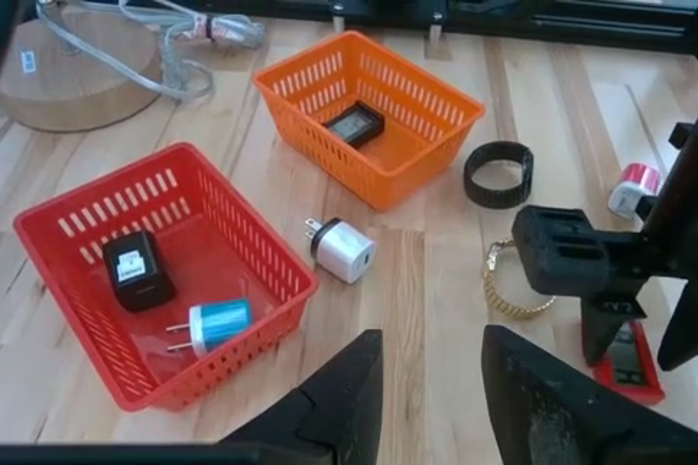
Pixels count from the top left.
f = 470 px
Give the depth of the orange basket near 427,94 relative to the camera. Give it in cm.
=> Roughly 38.7 cm from the viewpoint.
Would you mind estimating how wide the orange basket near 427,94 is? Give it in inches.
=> Approximately 6.2 in.
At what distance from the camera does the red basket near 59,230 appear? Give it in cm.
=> It's roughly 28.7 cm from the lens.
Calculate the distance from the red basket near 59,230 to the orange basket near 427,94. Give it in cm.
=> roughly 28.1 cm
